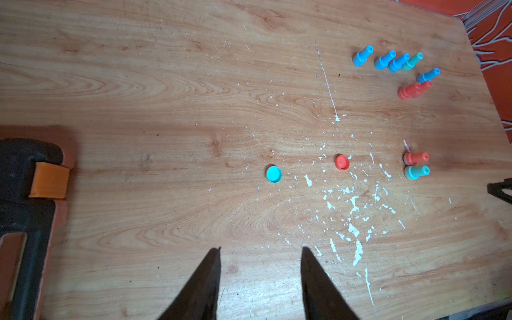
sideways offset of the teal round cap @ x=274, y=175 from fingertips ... right by 2.7cm
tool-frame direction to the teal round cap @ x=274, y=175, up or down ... down
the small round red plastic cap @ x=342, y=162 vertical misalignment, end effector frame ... down by 7.4cm
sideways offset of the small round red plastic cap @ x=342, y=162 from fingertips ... right by 15.5cm
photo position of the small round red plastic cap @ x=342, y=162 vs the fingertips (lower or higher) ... higher
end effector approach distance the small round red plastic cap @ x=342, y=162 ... 22.9cm
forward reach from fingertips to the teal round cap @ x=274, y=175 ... 18.5cm
